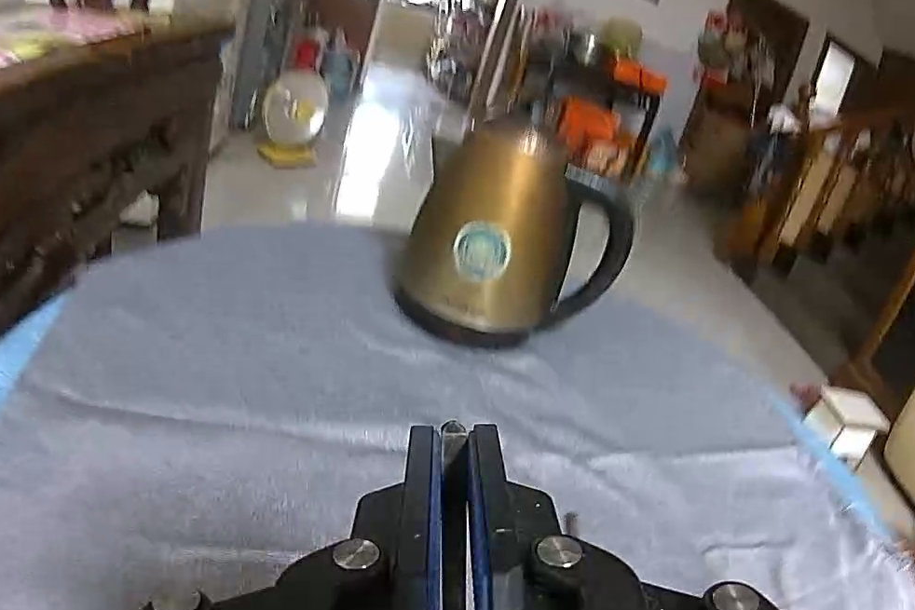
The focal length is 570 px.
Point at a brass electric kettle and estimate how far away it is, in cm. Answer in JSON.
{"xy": [483, 266], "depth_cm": 51.6}
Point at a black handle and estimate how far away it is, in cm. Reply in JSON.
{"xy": [586, 187], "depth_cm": 52.5}
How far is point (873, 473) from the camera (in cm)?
157.0
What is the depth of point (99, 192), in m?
0.54
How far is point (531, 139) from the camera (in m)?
0.50
